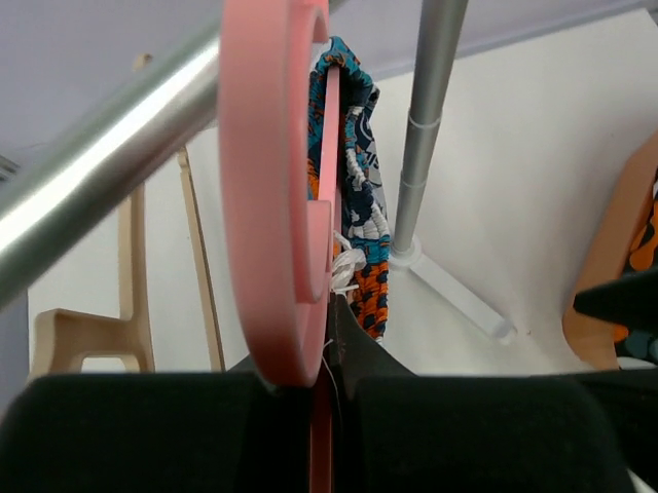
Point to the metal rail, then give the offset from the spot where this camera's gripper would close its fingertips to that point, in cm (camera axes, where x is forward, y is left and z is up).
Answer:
(103,154), offset (-7.9, 3.8, 3.6)

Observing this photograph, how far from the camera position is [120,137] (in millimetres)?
70

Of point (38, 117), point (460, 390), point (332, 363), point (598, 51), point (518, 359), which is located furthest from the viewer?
point (598, 51)

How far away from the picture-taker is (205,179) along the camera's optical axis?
652 mm

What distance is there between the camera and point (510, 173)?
60.5 cm

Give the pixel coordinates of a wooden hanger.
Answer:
[135, 288]

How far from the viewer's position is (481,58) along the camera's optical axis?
675mm

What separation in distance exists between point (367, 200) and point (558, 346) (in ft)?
1.520

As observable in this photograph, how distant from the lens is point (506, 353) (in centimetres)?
52.9

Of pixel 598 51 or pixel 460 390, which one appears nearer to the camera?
pixel 460 390

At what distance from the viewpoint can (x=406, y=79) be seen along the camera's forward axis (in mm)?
673

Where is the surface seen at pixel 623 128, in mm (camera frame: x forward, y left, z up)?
(611, -452, 187)

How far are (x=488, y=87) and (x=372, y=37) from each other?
0.208 metres

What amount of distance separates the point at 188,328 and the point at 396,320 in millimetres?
298

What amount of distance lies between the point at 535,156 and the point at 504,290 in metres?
0.219

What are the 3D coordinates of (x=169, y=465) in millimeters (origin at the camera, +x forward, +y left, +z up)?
(30, 12, -16)

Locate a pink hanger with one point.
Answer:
(266,185)

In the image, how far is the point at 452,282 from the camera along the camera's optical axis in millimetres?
547

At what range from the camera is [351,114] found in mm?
204
